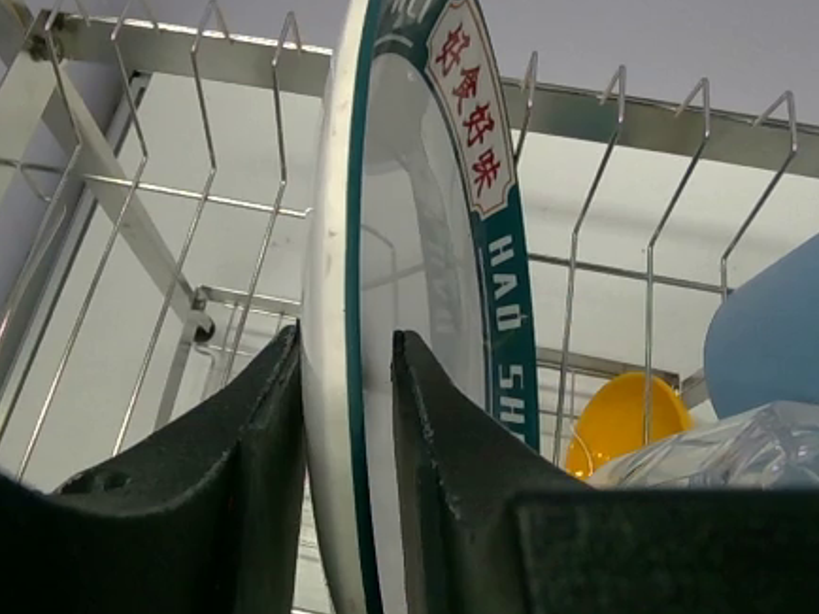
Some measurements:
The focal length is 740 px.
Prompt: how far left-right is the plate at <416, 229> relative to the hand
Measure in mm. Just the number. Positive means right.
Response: 15

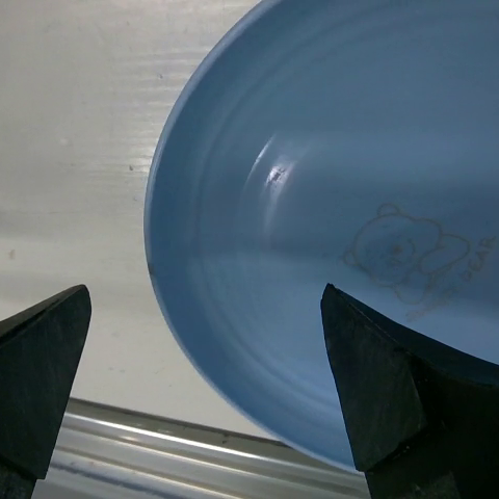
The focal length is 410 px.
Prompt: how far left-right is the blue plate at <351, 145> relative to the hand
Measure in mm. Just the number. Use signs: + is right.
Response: 52

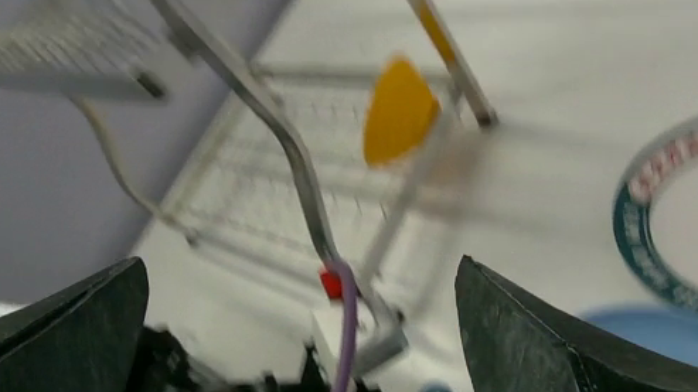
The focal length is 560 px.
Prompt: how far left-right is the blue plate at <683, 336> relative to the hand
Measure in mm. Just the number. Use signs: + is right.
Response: 283

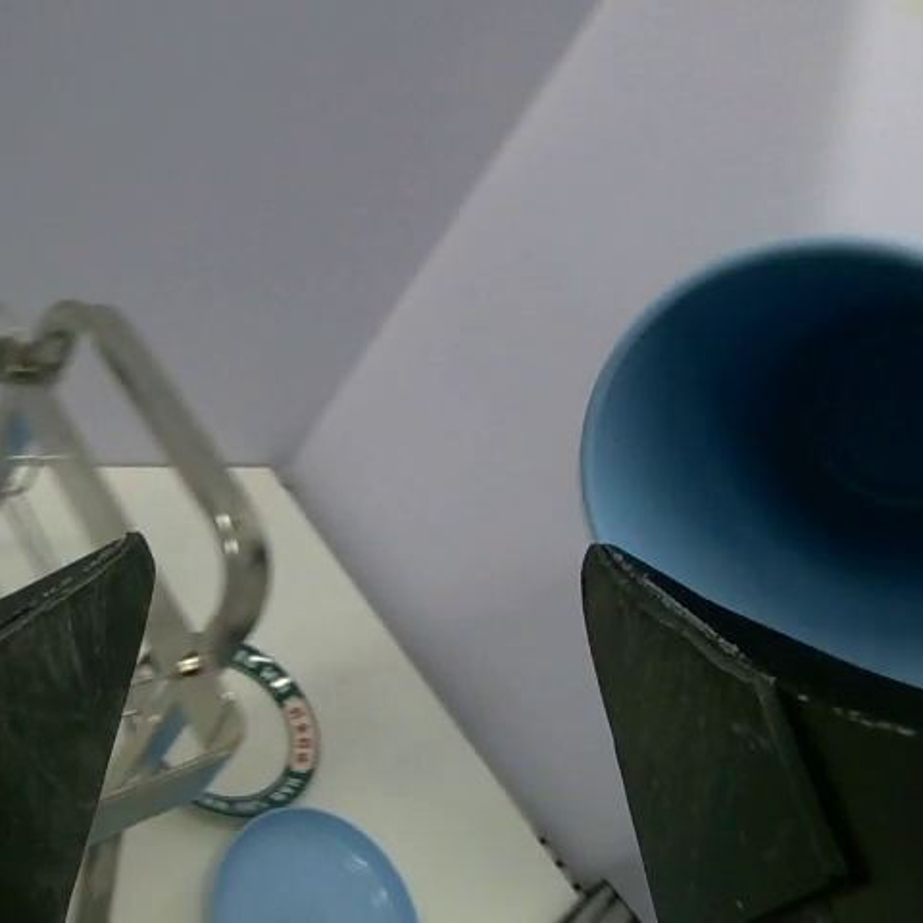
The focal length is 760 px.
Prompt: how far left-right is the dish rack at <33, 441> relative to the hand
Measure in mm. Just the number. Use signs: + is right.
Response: -184

